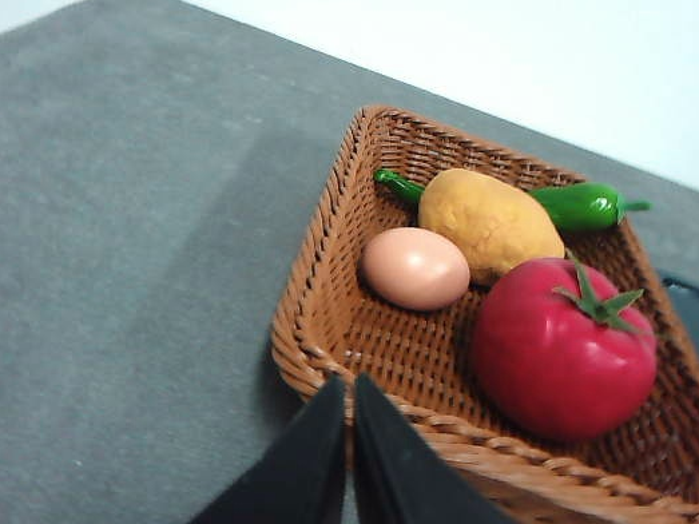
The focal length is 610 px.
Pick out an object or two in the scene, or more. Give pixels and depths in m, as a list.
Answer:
- wicker basket [340,328]: 0.295 m
- egg [416,268]: 0.312 m
- lumpy yellow-orange fruit [489,221]: 0.343 m
- green pepper [587,206]: 0.393 m

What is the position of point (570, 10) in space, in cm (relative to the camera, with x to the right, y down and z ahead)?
(24.1, -27.6, 66.0)

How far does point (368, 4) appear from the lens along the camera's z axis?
0.672 metres

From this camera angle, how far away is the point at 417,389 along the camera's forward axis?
29.1 cm

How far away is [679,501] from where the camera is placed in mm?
211

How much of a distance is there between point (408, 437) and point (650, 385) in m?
0.202

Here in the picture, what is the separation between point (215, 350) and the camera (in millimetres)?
280

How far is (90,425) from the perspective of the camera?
0.755ft

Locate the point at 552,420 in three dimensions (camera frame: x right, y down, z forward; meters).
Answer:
(0.087, 0.068, 0.263)

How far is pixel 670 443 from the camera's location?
0.876 ft

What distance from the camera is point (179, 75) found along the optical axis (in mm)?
514

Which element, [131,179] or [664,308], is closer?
[664,308]

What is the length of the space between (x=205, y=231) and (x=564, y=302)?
0.199 metres

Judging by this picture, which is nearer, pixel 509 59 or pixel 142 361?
pixel 142 361

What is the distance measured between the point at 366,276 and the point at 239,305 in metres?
0.068

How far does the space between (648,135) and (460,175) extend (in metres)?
0.481

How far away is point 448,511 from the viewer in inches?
2.99

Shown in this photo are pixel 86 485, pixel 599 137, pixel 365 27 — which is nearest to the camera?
pixel 86 485
